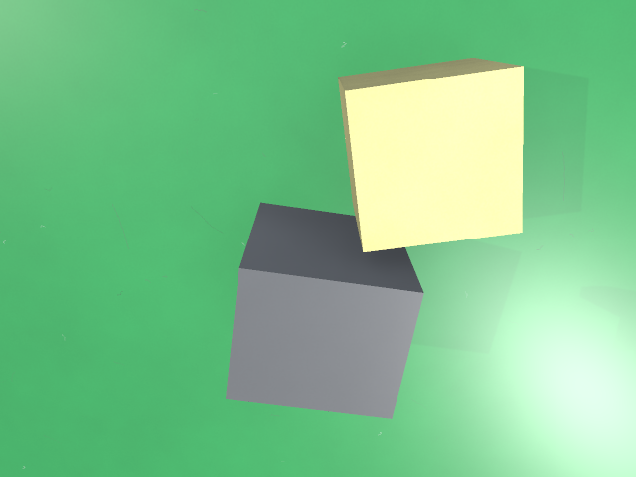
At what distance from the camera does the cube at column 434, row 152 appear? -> ~17.3 centimetres
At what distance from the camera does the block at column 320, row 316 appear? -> ~17.9 centimetres
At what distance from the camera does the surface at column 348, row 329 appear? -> ~18.1 centimetres
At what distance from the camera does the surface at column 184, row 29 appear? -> ~21.1 centimetres
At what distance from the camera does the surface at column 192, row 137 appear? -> ~22.7 centimetres
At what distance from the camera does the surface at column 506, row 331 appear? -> ~26.4 centimetres
